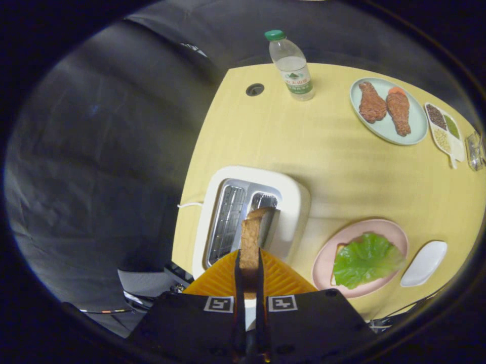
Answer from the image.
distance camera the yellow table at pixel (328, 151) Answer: 307 mm
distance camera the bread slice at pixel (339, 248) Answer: 248 mm
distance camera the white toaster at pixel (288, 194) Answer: 166 mm
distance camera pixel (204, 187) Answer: 439 mm
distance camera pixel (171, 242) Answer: 806 mm
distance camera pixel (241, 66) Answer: 507 mm
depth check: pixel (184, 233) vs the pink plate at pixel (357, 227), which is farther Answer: pixel (184, 233)
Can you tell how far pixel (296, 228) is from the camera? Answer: 160 mm
